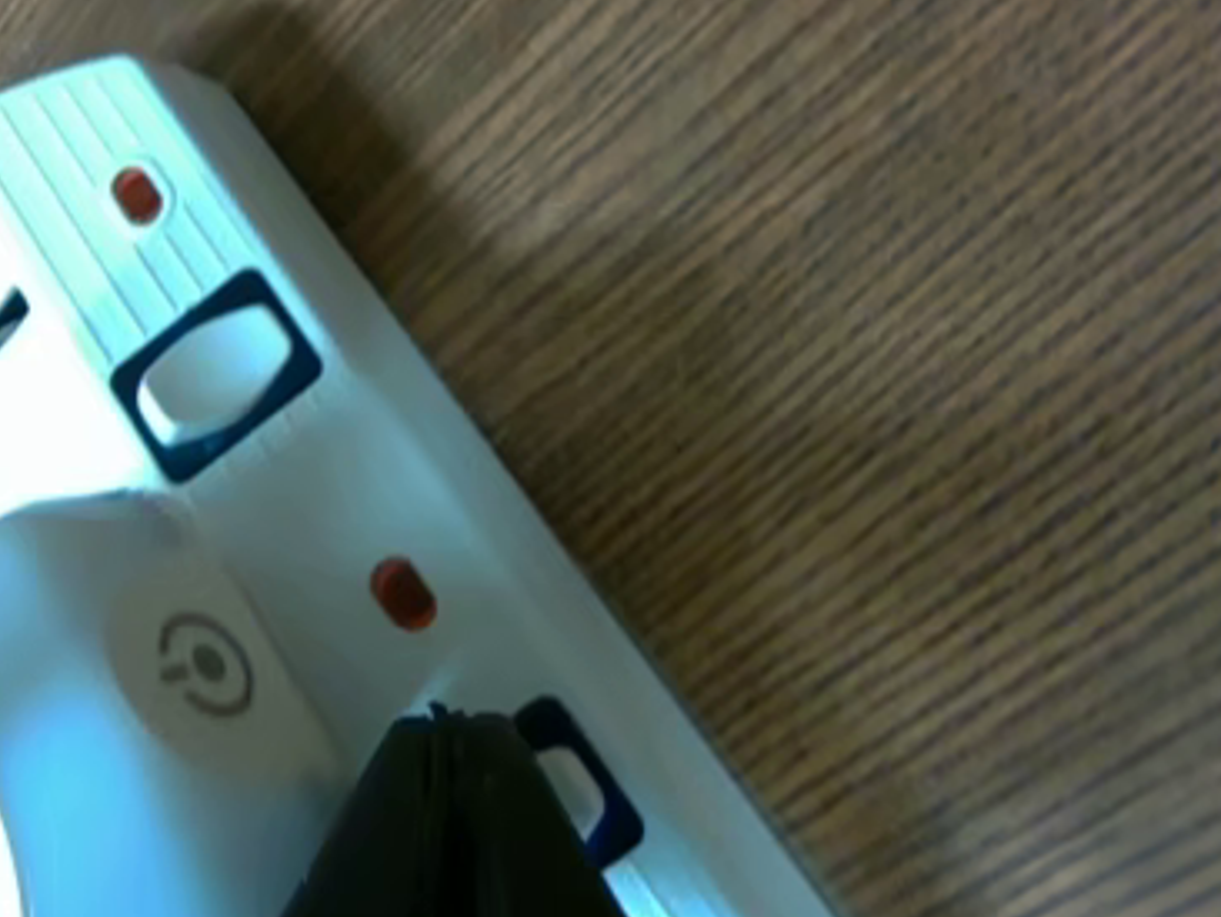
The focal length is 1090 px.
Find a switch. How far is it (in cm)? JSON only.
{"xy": [215, 371], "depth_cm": 11.4}
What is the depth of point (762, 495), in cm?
11.0
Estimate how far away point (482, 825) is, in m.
0.072
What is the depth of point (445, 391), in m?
0.124
